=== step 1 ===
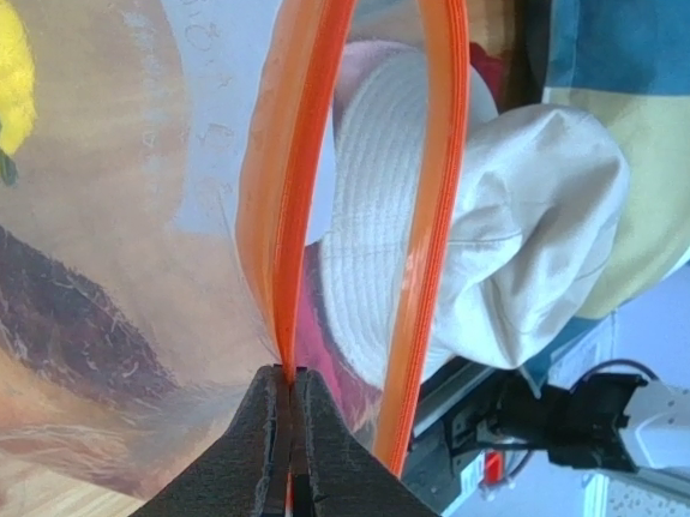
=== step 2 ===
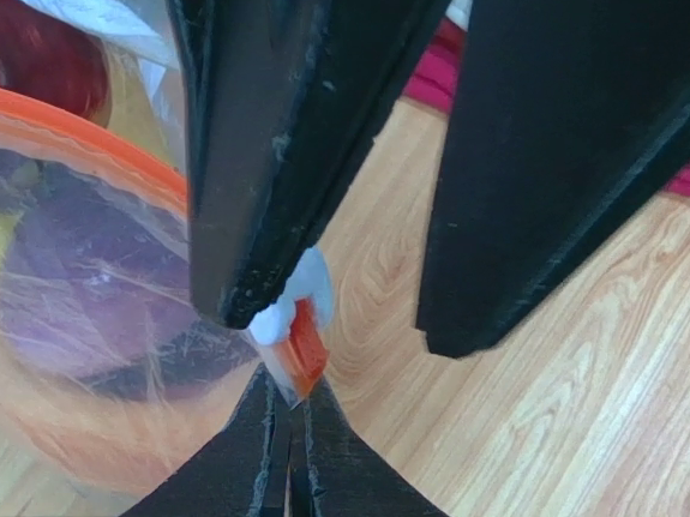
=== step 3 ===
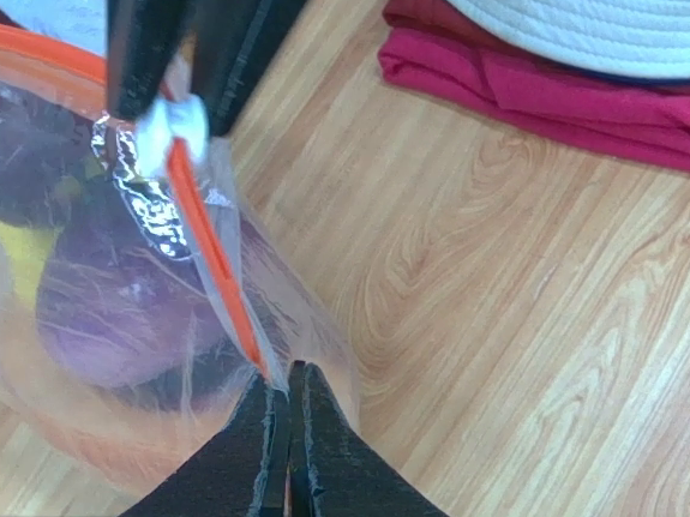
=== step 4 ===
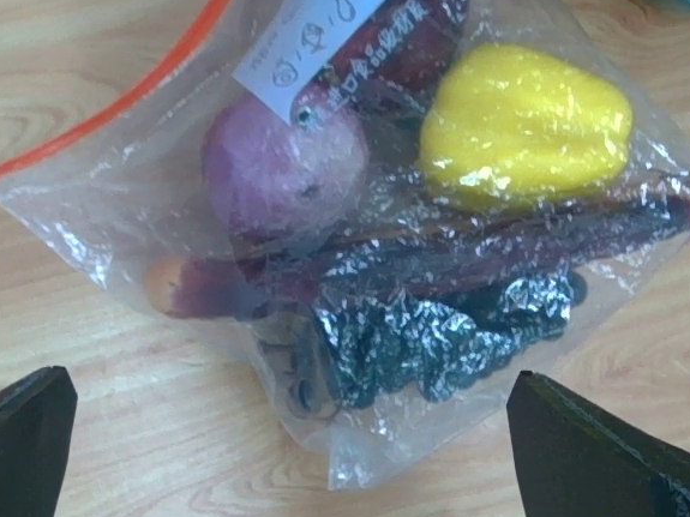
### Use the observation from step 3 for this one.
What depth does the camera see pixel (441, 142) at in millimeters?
396 millimeters

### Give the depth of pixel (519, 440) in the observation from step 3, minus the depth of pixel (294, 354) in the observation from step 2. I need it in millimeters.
217 millimeters

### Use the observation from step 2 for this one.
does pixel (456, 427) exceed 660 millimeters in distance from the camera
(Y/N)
N

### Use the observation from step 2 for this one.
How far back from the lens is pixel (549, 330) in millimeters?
351 millimeters

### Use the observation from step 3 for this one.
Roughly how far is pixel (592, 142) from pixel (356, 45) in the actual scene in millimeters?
137 millimeters

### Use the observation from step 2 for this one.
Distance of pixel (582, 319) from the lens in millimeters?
351 millimeters

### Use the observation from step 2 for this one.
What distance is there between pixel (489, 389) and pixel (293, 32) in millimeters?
290 millimeters

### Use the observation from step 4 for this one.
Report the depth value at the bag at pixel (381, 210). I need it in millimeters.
337 millimeters

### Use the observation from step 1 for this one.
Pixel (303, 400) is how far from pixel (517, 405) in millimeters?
682 millimeters

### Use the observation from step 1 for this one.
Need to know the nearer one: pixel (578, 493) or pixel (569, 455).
Pixel (569, 455)

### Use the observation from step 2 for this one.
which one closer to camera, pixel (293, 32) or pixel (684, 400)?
Pixel (293, 32)

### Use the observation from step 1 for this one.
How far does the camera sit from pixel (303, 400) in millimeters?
123 millimeters

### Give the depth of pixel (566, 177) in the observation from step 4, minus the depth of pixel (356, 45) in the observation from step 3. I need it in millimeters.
-87 millimeters

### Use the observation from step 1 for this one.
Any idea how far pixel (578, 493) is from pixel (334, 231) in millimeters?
748 millimeters

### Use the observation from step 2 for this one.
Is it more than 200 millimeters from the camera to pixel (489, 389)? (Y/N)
Y

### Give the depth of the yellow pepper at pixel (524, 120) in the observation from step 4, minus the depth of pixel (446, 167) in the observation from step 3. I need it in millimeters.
-52 millimeters

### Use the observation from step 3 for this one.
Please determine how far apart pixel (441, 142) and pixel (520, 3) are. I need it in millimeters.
75 millimeters

